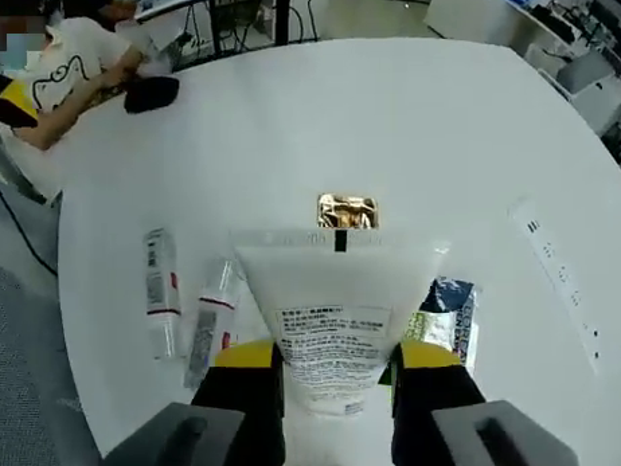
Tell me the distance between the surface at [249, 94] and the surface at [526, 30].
around 279.4 centimeters
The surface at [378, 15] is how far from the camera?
around 215.8 centimeters
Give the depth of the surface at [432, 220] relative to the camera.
around 30.4 centimeters
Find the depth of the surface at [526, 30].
around 148.4 centimeters
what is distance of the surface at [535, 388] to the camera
around 21.0 centimeters
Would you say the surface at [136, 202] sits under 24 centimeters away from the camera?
no
